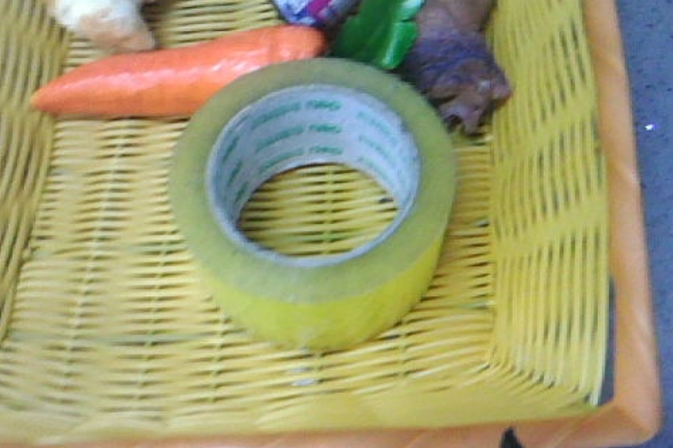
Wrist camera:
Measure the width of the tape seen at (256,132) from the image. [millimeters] It's about 108 millimeters across.
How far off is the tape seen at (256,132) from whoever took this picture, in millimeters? Maybe 291 millimeters.
